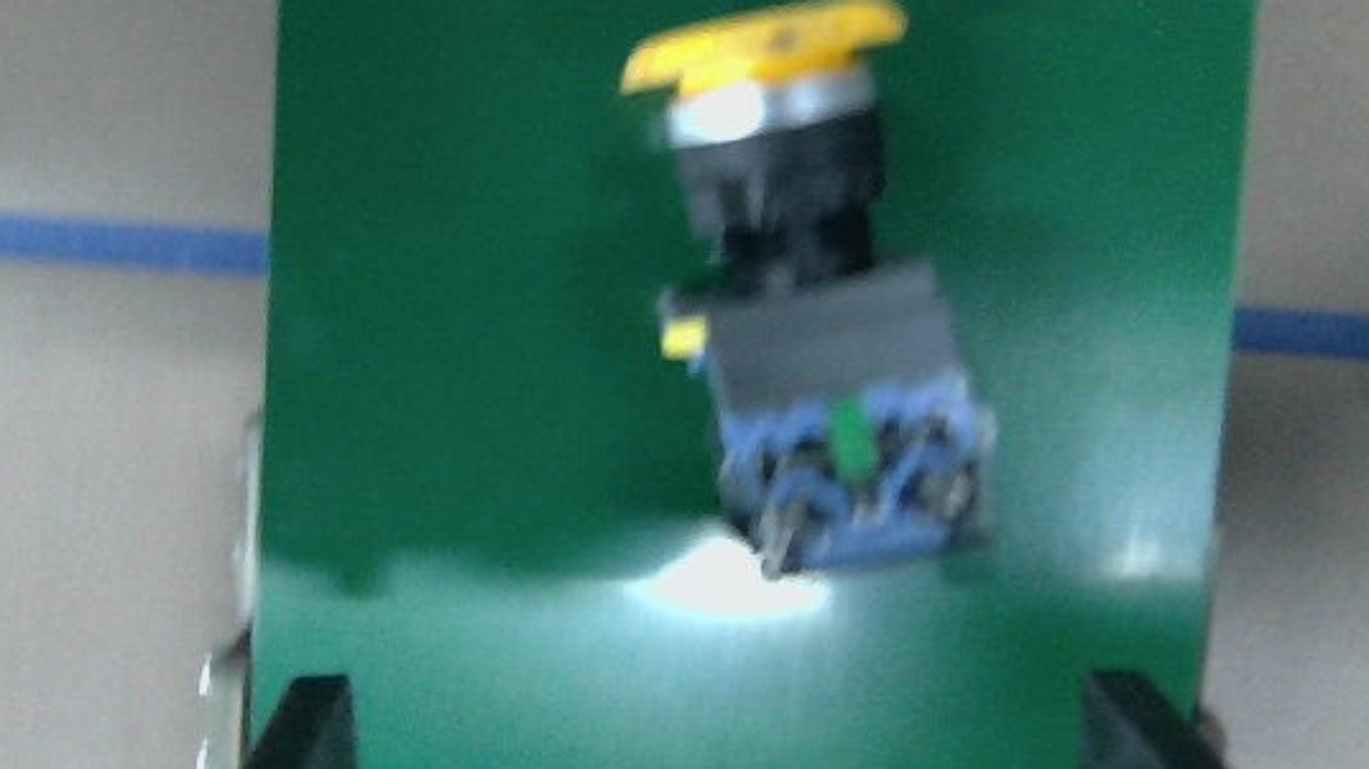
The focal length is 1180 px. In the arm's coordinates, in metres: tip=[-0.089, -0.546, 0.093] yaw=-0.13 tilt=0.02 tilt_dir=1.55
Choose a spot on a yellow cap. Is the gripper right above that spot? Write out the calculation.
Yellow cap: pixel (813, 37)
Going straight down, the gripper lands at: (710, 626)
Gap right in the picture ~ 0.014 m
Gap up in the picture ~ 0.089 m
Picture right, in the arm's axes = (cos(yaw), sin(yaw)) = (cos(-0.13), sin(-0.13)) = (0.992, -0.130)
Picture up, in the arm's axes = (-sin(yaw), cos(yaw)) = (0.130, 0.992)
Move = gap right * picture right + gap up * picture up = 0.014 * (0.992, -0.130) + 0.089 * (0.130, 0.992) = (0.025, 0.086) m
Target = tip + move = (-0.089, -0.546) + (0.025, 0.086) = (-0.064, -0.460) m
Distance to move = sqrt(0.025**2 + 0.086**2) = 0.090 m
Lined up (within 0.02 m)? 0.090 >= 0.02, so no
